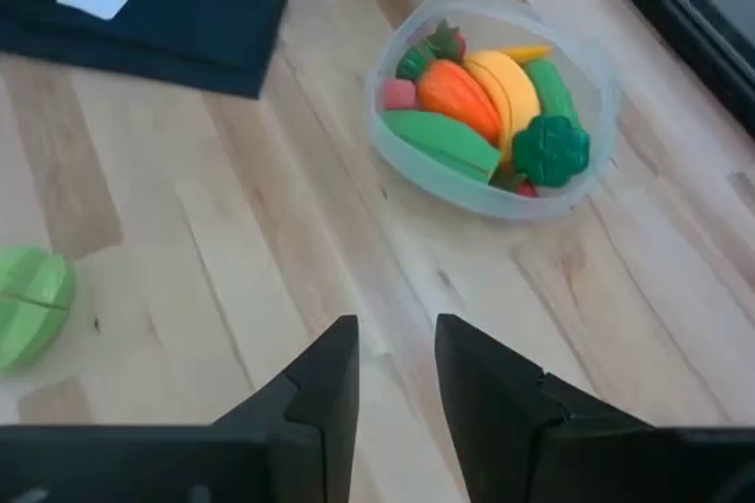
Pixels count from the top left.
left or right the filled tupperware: Right.
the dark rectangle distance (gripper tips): 37 cm.
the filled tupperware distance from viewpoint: 33 cm.
